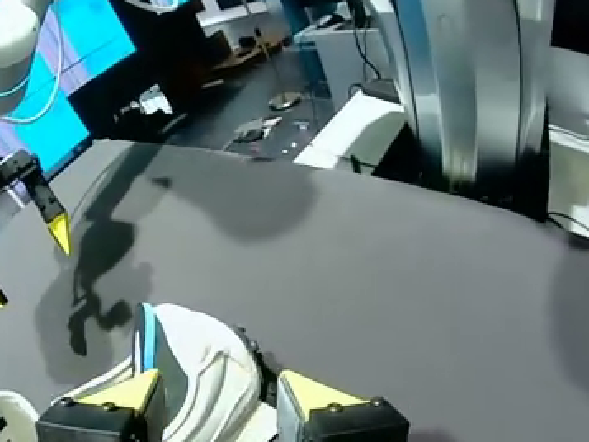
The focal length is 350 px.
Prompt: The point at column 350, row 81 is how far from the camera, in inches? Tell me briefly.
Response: Maybe 45.1 in.

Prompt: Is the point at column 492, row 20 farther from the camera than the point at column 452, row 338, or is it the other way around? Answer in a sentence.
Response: It's the point at column 492, row 20.

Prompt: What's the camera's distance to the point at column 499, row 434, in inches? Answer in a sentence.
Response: The depth is 7.1 in.

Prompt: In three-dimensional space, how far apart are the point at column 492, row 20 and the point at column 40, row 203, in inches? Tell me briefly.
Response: Somewhere around 25.7 in.

